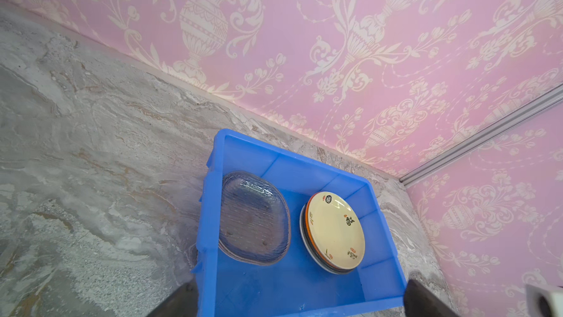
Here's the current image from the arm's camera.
Input: How much space is there between your fingertips and the cream plate located at [335, 227]? In cm, please.
Output: 37.1
